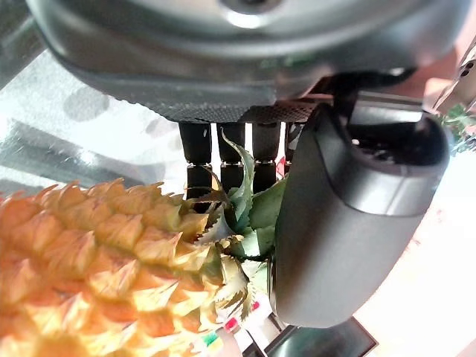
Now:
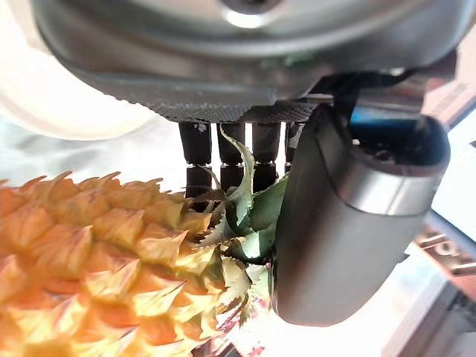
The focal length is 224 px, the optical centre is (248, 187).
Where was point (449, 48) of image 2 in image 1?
on the gripper
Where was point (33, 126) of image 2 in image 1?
hidden
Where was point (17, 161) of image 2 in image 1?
[164, 142]
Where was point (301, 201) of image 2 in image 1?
on the gripper
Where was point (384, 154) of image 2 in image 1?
on the gripper
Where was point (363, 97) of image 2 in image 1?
on the gripper
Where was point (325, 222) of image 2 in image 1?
on the gripper
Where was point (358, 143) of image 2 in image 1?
on the gripper
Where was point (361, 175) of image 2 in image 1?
on the gripper
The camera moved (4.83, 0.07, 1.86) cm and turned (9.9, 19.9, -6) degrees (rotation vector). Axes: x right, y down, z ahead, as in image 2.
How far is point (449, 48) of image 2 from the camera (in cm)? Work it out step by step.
In image 1: it moves with the camera, so can't triangulate
Depth by eye ~ 4.7 cm
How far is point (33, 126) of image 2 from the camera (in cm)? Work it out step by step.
In image 1: hidden, so can't triangulate
Depth by eye ~ 24.2 cm
